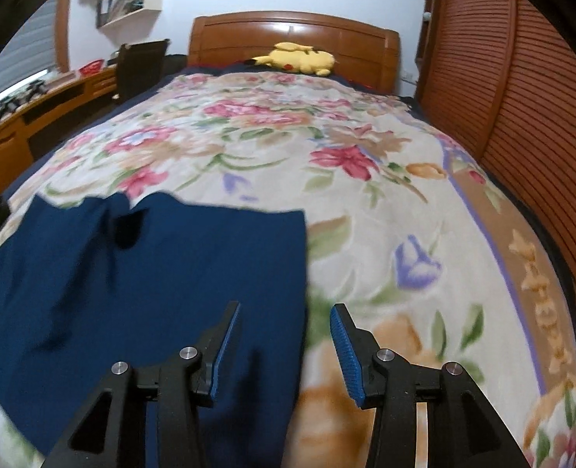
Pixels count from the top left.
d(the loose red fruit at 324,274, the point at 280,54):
not in the image
the bedspread at 409,221 z distance from camera:
32cm
